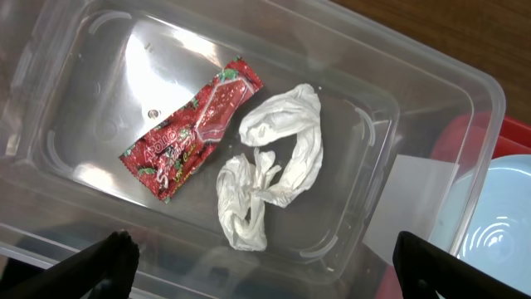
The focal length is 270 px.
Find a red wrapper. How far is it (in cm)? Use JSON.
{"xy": [164, 156], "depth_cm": 22.7}
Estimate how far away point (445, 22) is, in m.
0.26
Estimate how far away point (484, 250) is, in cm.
26.2
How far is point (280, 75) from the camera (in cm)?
24.0
